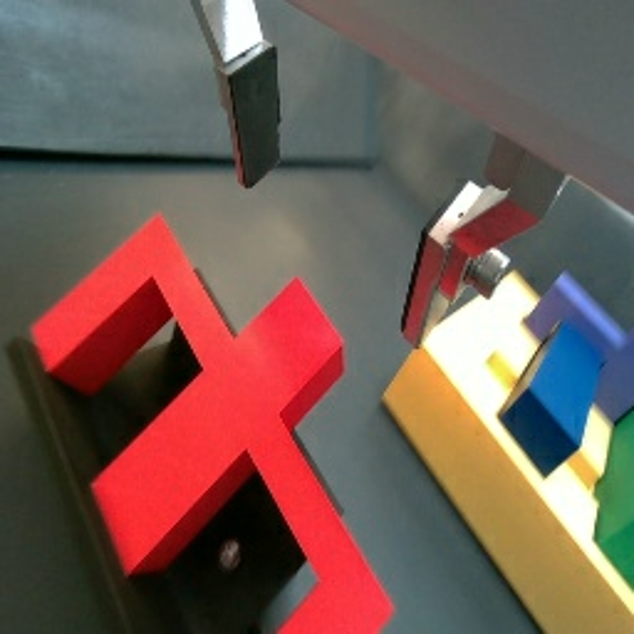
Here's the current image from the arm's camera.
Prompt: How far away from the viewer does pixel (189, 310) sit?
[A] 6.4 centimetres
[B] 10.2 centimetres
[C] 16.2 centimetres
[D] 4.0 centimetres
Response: C

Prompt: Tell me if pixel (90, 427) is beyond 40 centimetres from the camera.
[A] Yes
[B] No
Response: B

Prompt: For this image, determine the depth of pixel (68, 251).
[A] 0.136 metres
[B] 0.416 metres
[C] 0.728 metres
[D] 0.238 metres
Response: D

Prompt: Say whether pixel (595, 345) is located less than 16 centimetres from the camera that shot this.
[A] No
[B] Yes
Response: A

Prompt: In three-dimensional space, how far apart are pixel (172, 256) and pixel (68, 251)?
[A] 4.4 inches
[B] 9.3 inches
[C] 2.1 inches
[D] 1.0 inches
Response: A

